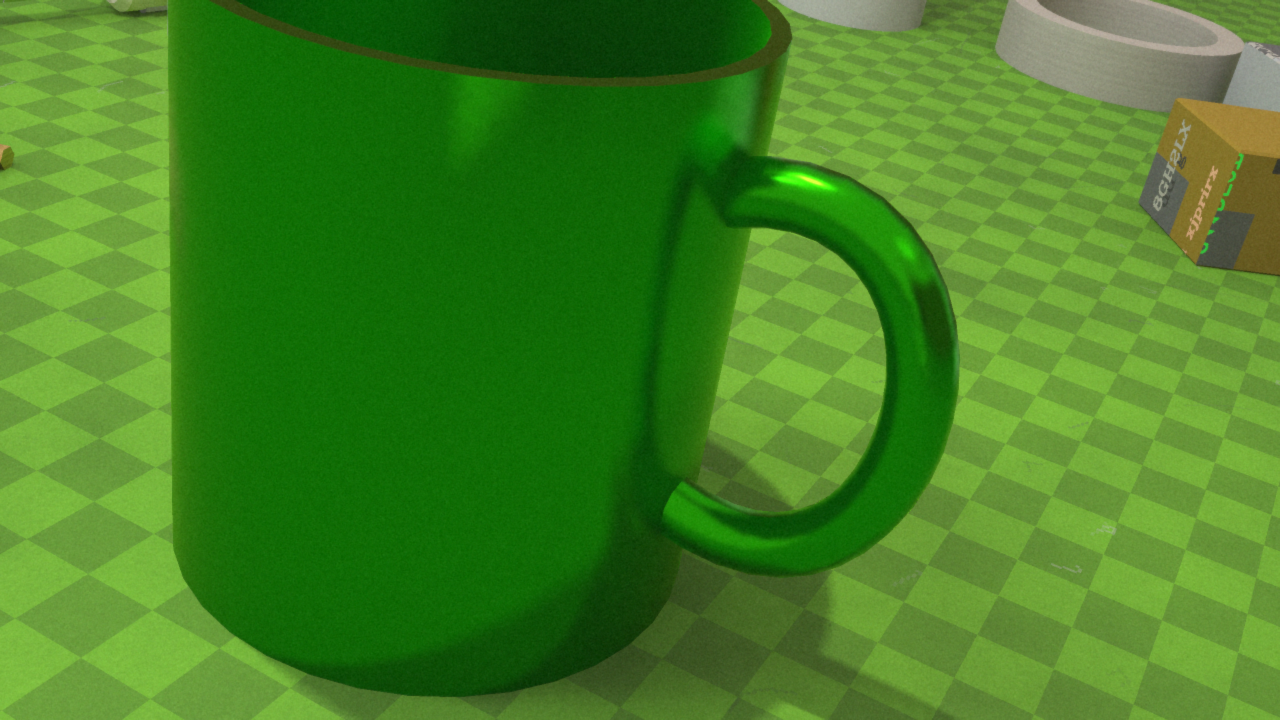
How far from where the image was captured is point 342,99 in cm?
16.1

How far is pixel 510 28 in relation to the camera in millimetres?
240

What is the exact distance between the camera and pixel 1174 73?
542 mm

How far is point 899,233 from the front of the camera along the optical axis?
17.9 cm

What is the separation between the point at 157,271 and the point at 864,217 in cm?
18.6

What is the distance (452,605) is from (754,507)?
0.081 metres

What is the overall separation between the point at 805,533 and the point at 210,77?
10.3 cm

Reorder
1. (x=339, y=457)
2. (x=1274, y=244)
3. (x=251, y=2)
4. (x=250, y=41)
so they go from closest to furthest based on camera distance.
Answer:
(x=250, y=41) < (x=339, y=457) < (x=251, y=2) < (x=1274, y=244)

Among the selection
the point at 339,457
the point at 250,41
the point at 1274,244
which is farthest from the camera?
the point at 1274,244

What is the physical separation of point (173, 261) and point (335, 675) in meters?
0.065

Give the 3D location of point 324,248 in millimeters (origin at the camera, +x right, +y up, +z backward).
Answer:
(-39, 14, -171)

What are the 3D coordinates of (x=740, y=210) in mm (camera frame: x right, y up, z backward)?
(14, 20, -186)

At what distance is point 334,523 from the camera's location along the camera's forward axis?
19.1 cm

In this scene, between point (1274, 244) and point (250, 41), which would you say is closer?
point (250, 41)

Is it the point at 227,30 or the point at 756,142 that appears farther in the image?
the point at 756,142

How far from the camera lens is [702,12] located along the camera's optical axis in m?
0.222

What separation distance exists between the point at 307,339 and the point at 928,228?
0.847 feet

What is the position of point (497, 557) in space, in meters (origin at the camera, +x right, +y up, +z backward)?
(-0.020, -0.028, -0.194)

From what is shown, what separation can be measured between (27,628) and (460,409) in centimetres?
7.9

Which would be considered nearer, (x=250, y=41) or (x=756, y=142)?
(x=250, y=41)

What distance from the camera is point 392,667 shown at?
20.1cm

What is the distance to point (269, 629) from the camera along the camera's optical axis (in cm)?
20.4

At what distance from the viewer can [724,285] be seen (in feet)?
0.650
